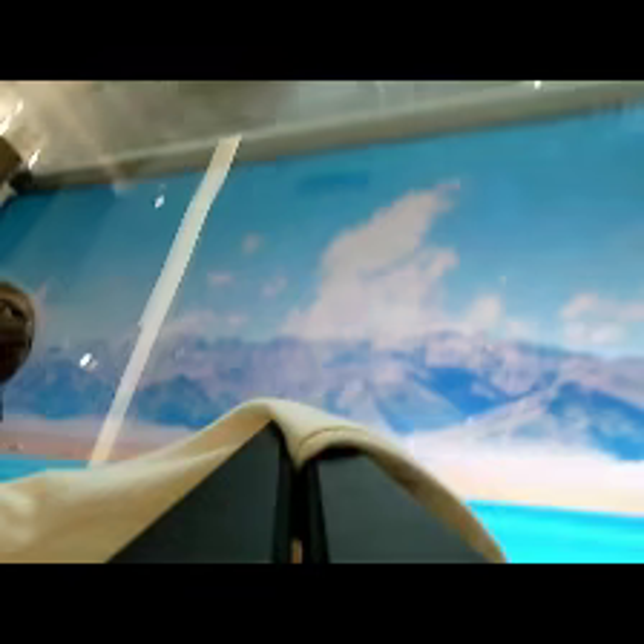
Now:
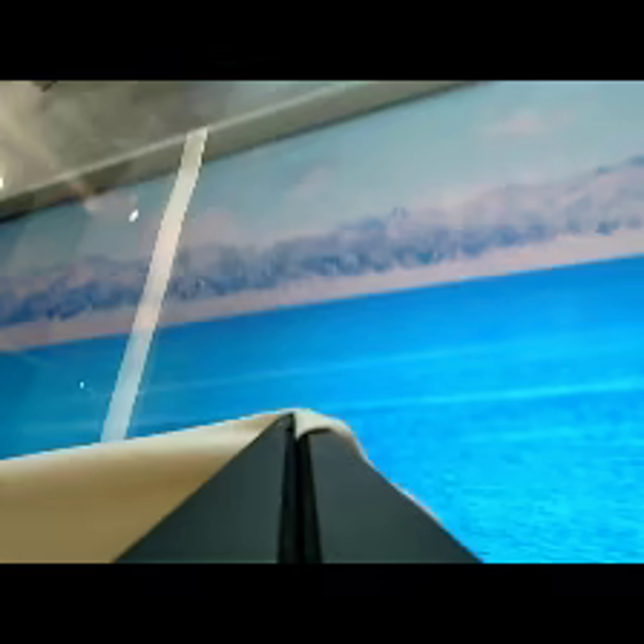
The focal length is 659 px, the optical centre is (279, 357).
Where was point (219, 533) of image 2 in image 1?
on the gripper
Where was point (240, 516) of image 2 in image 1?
on the gripper
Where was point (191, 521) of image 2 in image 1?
on the gripper
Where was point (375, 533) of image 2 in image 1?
on the gripper
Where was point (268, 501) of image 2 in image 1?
on the gripper
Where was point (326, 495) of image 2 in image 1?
on the gripper
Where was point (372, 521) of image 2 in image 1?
on the gripper
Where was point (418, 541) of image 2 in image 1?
on the gripper
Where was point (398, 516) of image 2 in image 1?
on the gripper
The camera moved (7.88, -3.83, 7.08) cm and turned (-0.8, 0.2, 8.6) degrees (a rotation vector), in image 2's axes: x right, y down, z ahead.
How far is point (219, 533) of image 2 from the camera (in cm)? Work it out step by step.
Match in image 1: it moves with the camera, so can't triangulate
Depth by eye ≈ 10.5 cm
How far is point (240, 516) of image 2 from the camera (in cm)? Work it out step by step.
Match in image 1: it moves with the camera, so can't triangulate
Depth by eye ≈ 11.1 cm
